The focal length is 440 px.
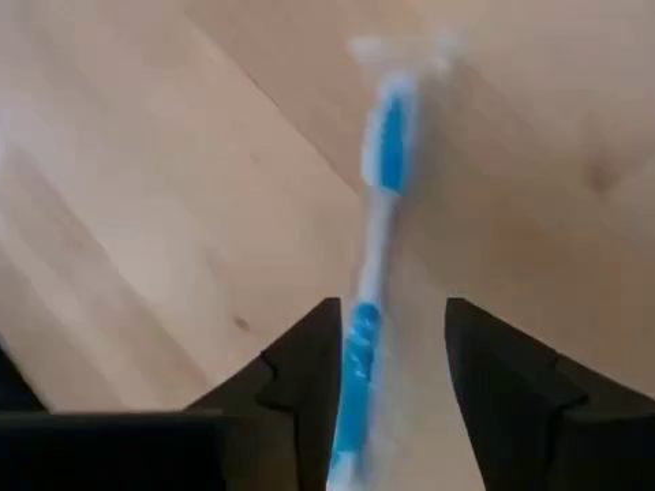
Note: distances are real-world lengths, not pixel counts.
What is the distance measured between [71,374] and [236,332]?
101 mm

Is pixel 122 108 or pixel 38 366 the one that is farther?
pixel 38 366

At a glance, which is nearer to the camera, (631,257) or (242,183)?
(631,257)

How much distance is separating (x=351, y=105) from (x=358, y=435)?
0.10 meters

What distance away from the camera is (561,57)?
0.10m

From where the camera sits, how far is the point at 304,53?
0.13 m

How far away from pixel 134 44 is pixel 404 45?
0.329 ft

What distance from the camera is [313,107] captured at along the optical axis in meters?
0.14

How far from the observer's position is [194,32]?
15.0cm

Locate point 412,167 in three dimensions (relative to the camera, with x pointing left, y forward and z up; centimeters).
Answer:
(-2.5, 12.6, 2.3)

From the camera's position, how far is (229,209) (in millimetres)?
157

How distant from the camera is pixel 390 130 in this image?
0.12 m

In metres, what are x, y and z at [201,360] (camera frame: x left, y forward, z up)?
(0.049, 0.176, -0.045)

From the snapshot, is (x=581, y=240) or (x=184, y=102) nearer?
(x=581, y=240)

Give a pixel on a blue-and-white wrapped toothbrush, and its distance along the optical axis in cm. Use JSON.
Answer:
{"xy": [380, 191], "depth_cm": 12.8}

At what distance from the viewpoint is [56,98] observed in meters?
0.18

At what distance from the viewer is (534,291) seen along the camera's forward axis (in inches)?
4.64
